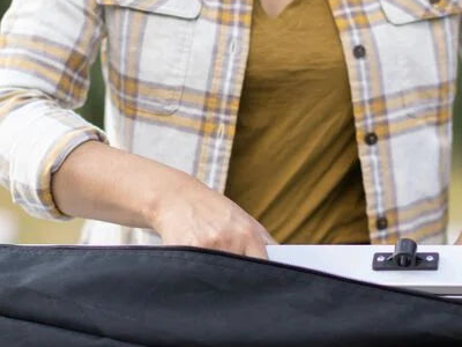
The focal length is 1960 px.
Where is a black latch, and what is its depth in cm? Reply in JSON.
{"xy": [404, 258], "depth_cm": 183.6}
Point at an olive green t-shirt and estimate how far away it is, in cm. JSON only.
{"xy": [299, 128], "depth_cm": 219.1}
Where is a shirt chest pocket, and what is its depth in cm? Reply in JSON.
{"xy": [424, 34], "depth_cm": 224.6}
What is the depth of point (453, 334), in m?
1.787
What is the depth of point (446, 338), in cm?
178.8
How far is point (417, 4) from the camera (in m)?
2.234
